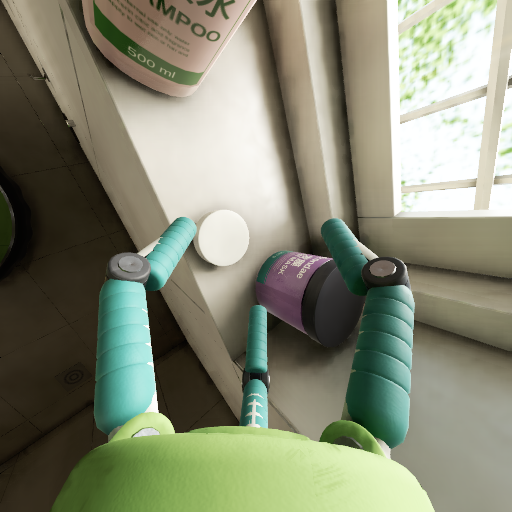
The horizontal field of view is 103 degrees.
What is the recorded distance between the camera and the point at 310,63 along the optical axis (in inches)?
7.64

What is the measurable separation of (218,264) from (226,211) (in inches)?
2.06

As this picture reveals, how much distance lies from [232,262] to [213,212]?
5.3 centimetres

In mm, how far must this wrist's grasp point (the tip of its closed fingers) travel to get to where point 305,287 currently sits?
75

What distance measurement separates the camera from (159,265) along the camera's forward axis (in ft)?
0.27

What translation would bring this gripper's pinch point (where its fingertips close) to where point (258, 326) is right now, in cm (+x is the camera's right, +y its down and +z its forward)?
(0.1, 4.4, 1.3)

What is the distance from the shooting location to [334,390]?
0.601 ft

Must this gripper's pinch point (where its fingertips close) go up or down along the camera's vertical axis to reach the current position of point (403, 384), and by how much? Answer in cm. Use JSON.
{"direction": "down", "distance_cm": 2.6}

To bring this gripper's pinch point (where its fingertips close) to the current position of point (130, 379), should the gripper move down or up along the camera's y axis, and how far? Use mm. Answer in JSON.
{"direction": "down", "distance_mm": 26}

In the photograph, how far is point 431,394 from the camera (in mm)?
160

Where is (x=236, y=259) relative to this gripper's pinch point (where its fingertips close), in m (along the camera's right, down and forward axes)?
(-0.021, -0.002, 0.081)

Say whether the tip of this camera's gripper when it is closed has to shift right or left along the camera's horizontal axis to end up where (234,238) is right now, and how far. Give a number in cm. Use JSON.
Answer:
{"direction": "left", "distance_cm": 2.3}

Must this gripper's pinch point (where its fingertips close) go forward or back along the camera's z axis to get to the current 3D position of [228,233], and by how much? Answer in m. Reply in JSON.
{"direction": "forward", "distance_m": 0.071}

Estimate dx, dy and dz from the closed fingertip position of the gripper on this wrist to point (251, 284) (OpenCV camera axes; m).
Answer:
(-0.007, 0.028, 0.115)

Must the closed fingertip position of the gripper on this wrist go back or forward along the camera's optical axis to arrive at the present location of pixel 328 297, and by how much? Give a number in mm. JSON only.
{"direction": "forward", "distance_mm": 50}

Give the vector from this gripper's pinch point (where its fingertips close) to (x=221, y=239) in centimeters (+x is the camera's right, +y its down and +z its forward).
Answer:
(-3.5, -2.2, 6.8)

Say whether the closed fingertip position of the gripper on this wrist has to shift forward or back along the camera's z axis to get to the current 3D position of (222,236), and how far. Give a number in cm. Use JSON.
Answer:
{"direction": "forward", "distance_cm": 6.8}

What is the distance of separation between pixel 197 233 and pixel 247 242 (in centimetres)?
5.4

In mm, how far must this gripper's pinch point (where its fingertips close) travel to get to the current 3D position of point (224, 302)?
113

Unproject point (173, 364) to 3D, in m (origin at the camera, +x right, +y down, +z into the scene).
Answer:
(-0.435, 0.572, 1.069)
